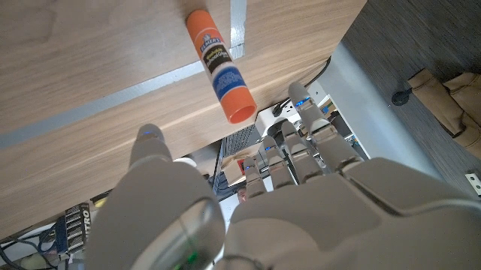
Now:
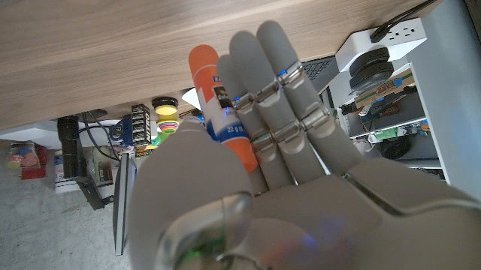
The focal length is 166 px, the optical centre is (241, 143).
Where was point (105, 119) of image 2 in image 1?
[32, 229]
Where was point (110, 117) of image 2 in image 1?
[40, 225]
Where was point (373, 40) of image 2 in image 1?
[275, 115]
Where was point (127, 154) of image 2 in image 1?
[65, 261]
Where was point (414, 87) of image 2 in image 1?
[339, 111]
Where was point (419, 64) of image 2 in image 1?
[335, 95]
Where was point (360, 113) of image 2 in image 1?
[308, 138]
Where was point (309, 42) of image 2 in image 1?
[227, 125]
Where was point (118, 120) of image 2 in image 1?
[51, 224]
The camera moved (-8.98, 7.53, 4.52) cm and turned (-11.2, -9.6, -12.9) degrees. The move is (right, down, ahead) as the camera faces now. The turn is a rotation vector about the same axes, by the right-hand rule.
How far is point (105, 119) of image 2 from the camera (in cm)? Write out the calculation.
Match in image 1: (32, 229)
Lens distortion: small, but non-square pixels can throw off triangulation
Depth ≈ 63.9 cm
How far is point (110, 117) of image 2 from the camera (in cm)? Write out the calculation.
Match in image 1: (40, 225)
Lens distortion: small, but non-square pixels can throw off triangulation
Depth ≈ 62.8 cm
